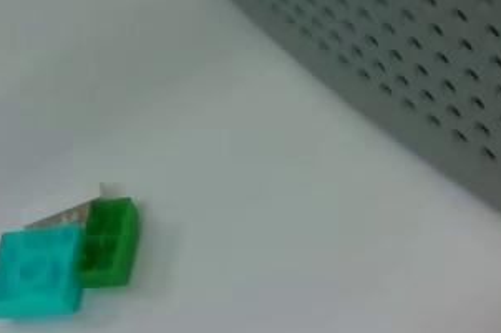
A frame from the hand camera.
The teal block at [32, 284] is placed, relative to the green block at [113, 226], to the left in this shot.
Considering only the image's vertical axis, the way the green block at [113, 226] lies from the teal block at [32, 284] is up.
